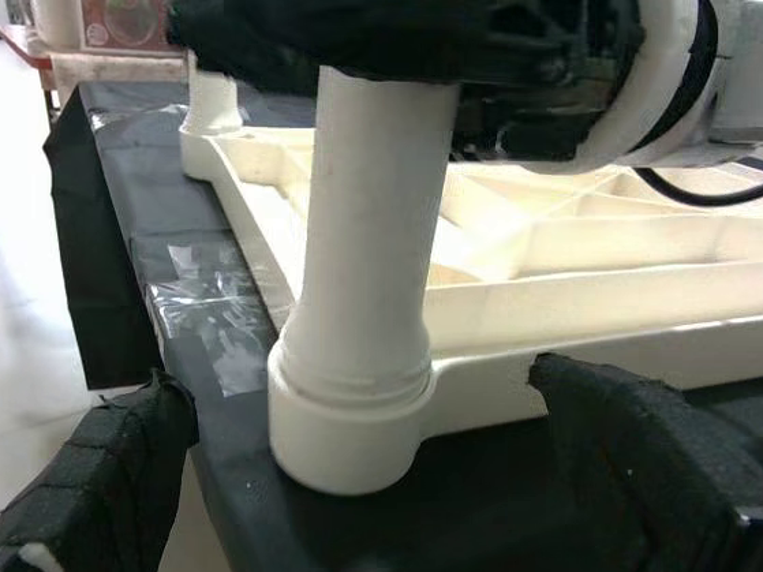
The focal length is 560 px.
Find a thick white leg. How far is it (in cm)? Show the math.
Pixel: (213, 112)
Opposite edges: (187, 114), (240, 119)
Apparent span = sqrt((240 - 187)^2 + (119 - 114)^2) = 53 px
Actual span ≈ 4.2 cm
Depth = focal length * actual span / apparent span = 560 * 4.2 / 53 = 44.4 cm
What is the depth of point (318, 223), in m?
0.156
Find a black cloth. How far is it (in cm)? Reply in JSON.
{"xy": [474, 556], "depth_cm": 17.5}
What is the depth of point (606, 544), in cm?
7.9
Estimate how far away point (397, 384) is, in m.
0.174
